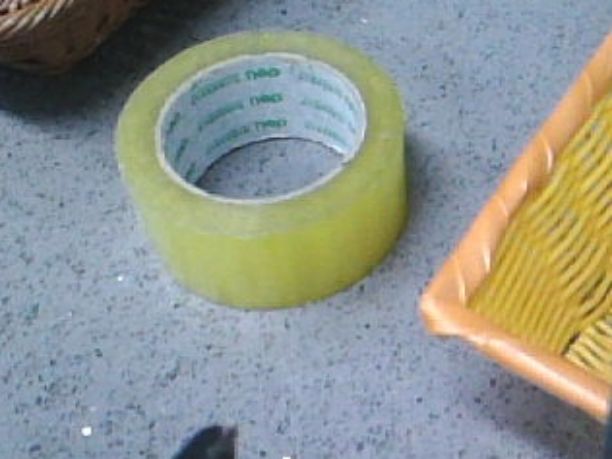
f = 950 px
closest to cam between the point at <35, 361> and the point at <70, 136>?
Answer:
point at <35, 361>
Please estimate how far the point at <35, 361> lies from the point at <243, 434>. Report lengths in inches. Number only.
Answer:
3.4
Which is closer to the camera if you compare the point at <583, 303> and the point at <221, 107>?
Answer:
point at <583, 303>
Is the point at <200, 392> less than 20 in out from the lens?
Answer:
Yes
